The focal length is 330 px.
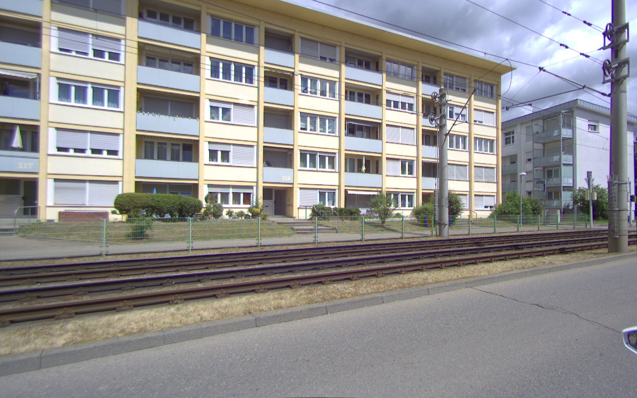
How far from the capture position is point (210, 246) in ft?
38.6

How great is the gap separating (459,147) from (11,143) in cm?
3158

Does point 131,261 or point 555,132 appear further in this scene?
point 555,132

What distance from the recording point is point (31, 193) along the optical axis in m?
17.9

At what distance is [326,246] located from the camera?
1251 cm

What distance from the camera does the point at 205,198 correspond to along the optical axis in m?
19.4

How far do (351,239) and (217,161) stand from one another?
11.0 metres

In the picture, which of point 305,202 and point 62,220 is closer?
point 62,220

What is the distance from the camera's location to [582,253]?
10.2m

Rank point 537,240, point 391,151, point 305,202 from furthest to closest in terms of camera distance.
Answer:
point 391,151, point 305,202, point 537,240

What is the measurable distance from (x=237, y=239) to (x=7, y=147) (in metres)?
13.2

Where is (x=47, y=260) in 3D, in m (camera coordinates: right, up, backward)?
(-7.59, -1.58, -9.05)

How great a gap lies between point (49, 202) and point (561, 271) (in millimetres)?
22201

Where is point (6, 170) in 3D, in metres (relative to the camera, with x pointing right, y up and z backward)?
(-15.87, 1.47, -16.48)

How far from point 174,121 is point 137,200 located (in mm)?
5470

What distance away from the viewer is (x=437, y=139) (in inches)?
702

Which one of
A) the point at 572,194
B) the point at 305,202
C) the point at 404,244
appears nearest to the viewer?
the point at 404,244

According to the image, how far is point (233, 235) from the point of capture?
14783 millimetres

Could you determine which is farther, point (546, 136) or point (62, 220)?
point (546, 136)

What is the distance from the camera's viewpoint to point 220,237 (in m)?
14.3

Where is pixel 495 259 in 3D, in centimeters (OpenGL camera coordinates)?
(505, -162, -943)

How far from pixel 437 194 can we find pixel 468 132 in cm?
1585

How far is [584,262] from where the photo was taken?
8.45m
